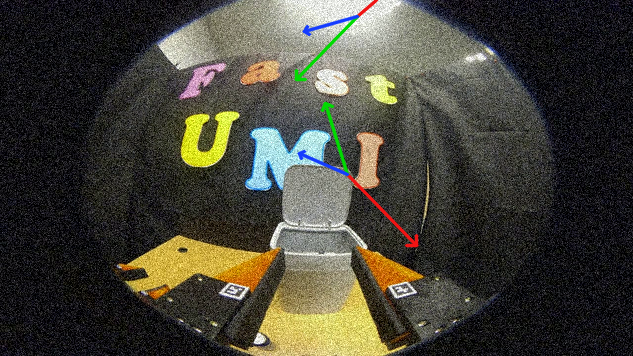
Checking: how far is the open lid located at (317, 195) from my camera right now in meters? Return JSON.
{"answer_m": 0.421}
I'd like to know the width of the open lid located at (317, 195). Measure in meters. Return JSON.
{"answer_m": 0.187}
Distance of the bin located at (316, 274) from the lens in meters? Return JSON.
{"answer_m": 0.255}
